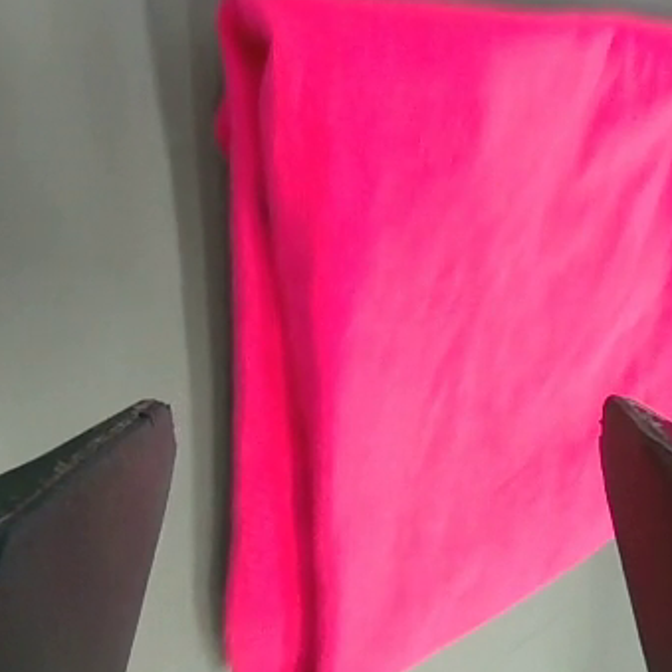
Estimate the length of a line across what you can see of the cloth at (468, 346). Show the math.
Actual size ≈ 20.9 cm
Opposite edges: (442, 646), (498, 8)
Size in pixels = sqrt((498 - 442)^2 + (646 - 8)^2) = 640 px
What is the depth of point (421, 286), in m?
0.22
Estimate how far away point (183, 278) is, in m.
0.21
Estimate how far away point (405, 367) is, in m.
0.23
